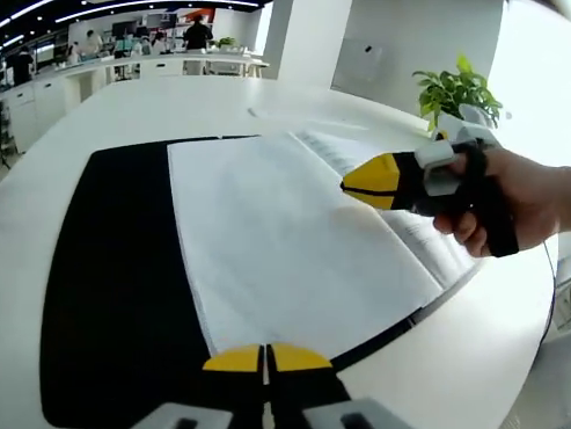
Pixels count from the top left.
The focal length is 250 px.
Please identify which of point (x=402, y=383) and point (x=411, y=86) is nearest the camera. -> point (x=402, y=383)
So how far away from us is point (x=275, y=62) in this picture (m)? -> 2.50 m
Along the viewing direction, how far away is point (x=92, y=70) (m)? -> 1.42 m
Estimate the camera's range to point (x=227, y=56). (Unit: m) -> 2.33 m
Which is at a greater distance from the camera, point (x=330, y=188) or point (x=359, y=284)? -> point (x=330, y=188)
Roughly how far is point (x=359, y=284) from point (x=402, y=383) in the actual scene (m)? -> 0.08 m
